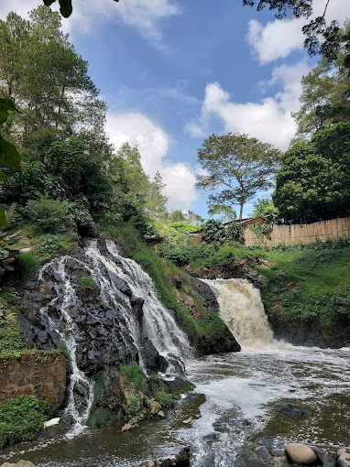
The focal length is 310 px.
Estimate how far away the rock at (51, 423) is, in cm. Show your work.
Edges: (43, 424), (59, 420)
True span ≈ 28.0 cm
Apparent span = √((59 − 43)² + (424 − 420)²) = 16 px
Distance = focal length × true span / apparent span = 310 × 28.0 / 16 = 542.5 cm
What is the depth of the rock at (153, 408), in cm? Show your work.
Edges: (152, 399), (152, 415)
True span ≈ 29.7 cm
Apparent span = 415 − 399 = 16 px
Distance = focal length × true span / apparent span = 310 × 29.7 / 16 = 575.4 cm
